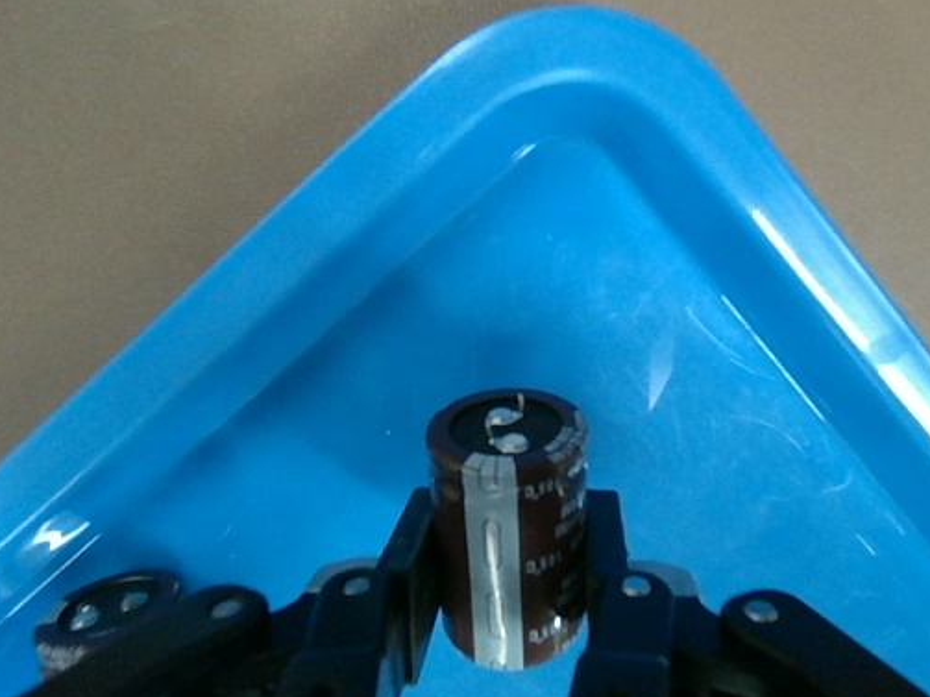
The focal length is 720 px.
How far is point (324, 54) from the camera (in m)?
0.16
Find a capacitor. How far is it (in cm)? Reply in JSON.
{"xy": [505, 448], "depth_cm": 12.8}
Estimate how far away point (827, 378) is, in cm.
15.7
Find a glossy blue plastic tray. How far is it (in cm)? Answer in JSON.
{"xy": [566, 217], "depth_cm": 16.4}
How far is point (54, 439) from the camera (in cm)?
14.0
